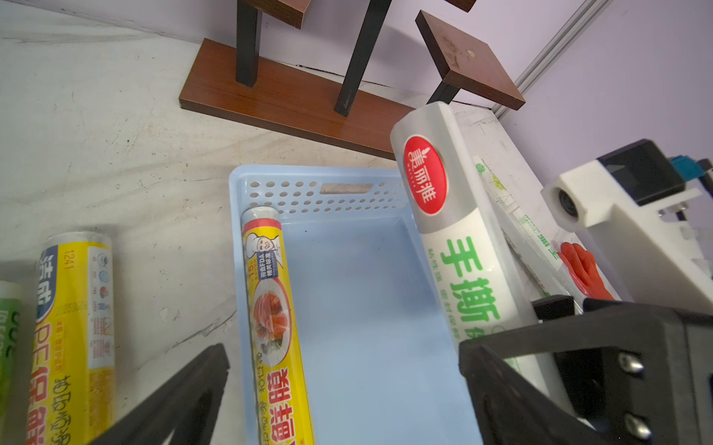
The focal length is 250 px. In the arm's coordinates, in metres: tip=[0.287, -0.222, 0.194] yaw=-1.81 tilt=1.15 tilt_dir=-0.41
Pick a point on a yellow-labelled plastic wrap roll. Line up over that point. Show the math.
Yellow-labelled plastic wrap roll: pixel (283, 405)
Spot straight below the gripper: (288, 392)
Gap right in the picture ≈ -0.002 m
Gap up in the picture ≈ -0.009 m
Picture right, in the arm's axes = (cos(yaw), sin(yaw)) = (cos(-1.81), sin(-1.81)) = (-0.237, -0.972)
Picture up, in the arm's axes = (-sin(yaw), cos(yaw)) = (0.972, -0.237)
Move = gap right · picture right + gap up · picture up = -0.002 · (-0.237, -0.972) + (-0.009) · (0.972, -0.237) = (-0.008, 0.004) m
Target = tip + move = (0.287, -0.222) + (-0.008, 0.004) = (0.279, -0.218) m
Length of the move = √((-0.008)² + 0.004²) = 0.009 m
Lined up before moving (within 0.02 m)? 0.009 < 0.02, so yes
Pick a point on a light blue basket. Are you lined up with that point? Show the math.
Light blue basket: pixel (387, 390)
Spot straight below the gripper: (288, 392)
Gap right in the picture ≈ 0.107 m
Gap up in the picture ≈ 0.007 m
Picture right, in the arm's axes = (cos(yaw), sin(yaw)) = (cos(-1.81), sin(-1.81)) = (-0.237, -0.972)
Picture up, in the arm's axes = (-sin(yaw), cos(yaw)) = (0.972, -0.237)
Move = gap right · picture right + gap up · picture up = 0.107 · (-0.237, -0.972) + 0.007 · (0.972, -0.237) = (-0.019, -0.106) m
Target = tip + move = (0.287, -0.222) + (-0.019, -0.106) = (0.268, -0.328) m
Length of the move = √((-0.019)² + (-0.106)²) = 0.108 m
Lined up (within 0.02 m)? 0.108 ≥ 0.02, so no
